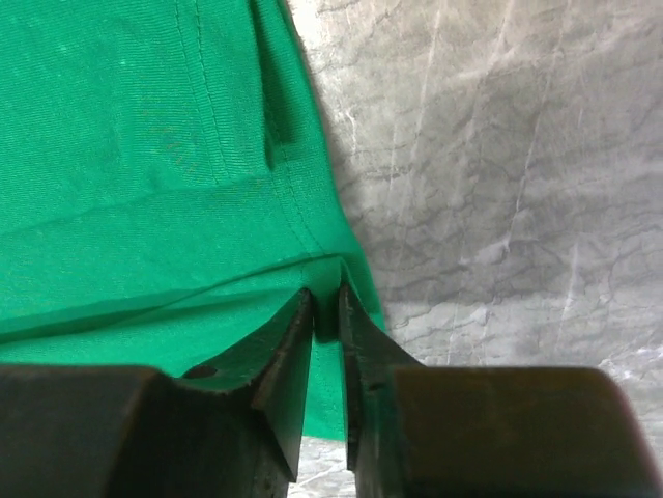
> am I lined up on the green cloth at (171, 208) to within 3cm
No
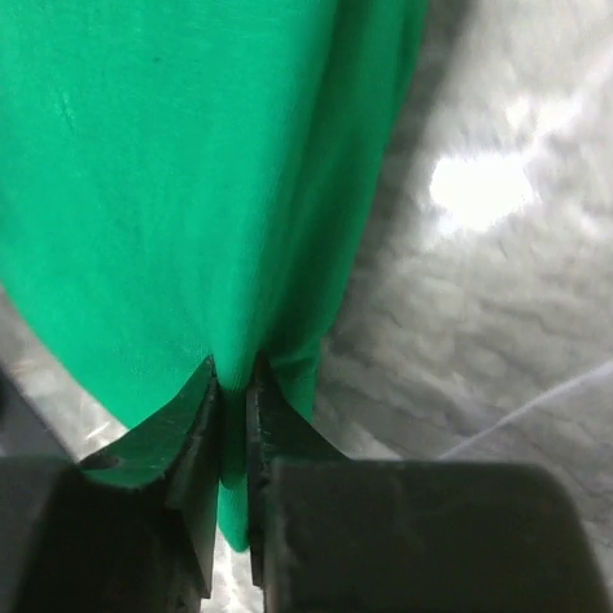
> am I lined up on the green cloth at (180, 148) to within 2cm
No
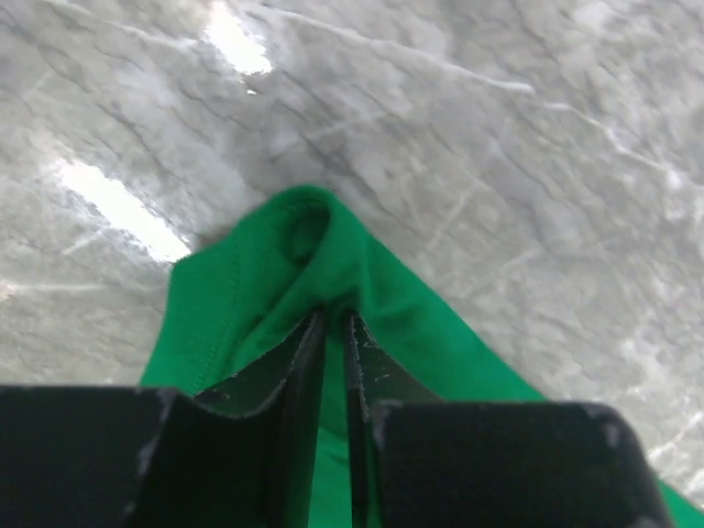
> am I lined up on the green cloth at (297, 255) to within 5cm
Yes
